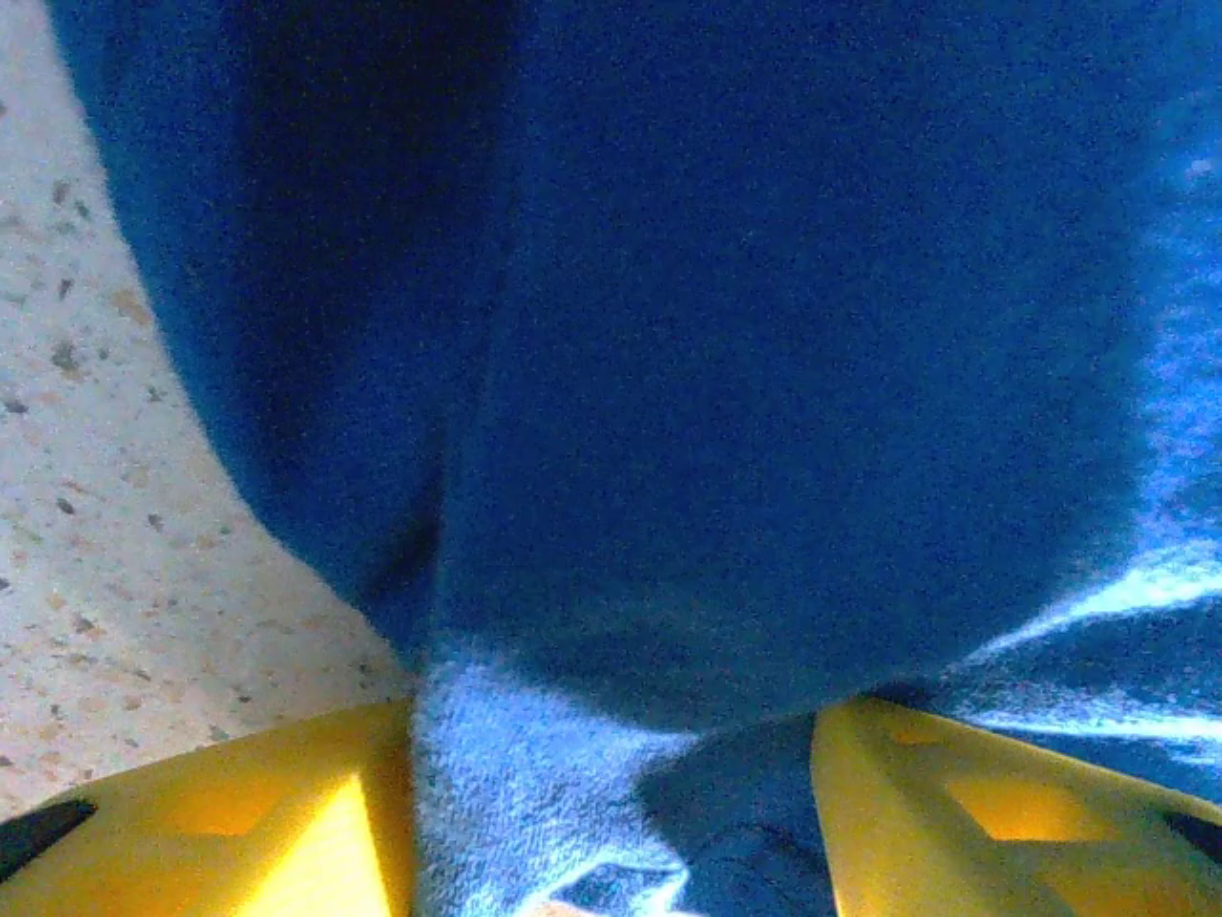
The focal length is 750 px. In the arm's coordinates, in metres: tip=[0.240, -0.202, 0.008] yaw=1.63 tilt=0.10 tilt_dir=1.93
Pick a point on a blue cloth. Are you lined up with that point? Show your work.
Blue cloth: pixel (697, 362)
Spot straight below the gripper: (621, 730)
Offset right in the image ≈ 0.006 m
Offset up in the image ≈ 0.051 m
Image right, in the arm's axes = (cos(yaw), sin(yaw)) = (cos(1.63), sin(1.63)) = (-0.059, 0.998)
Image up, in the arm's axes = (-sin(yaw), cos(yaw)) = (-0.998, -0.059)
Move = offset right × image right + offset up × image up = 0.006 × (-0.059, 0.998) + 0.051 × (-0.998, -0.059) = (-0.051, 0.003) m
Target = tip + move = (0.240, -0.202) + (-0.051, 0.003) = (0.189, -0.199) m
Length of the move = √((-0.051)² + 0.003²) = 0.051 m
Lined up (within 0.02 m)? 0.051 ≥ 0.02, so no
